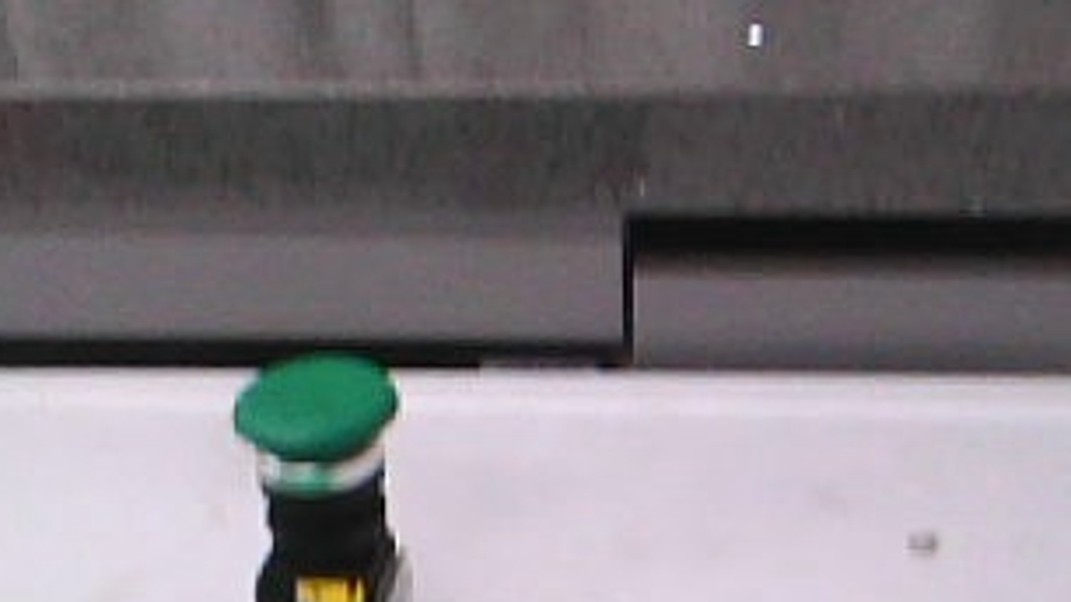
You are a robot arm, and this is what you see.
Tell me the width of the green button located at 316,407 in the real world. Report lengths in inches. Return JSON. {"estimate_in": 1.4}
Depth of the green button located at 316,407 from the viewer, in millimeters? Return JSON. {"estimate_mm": 389}
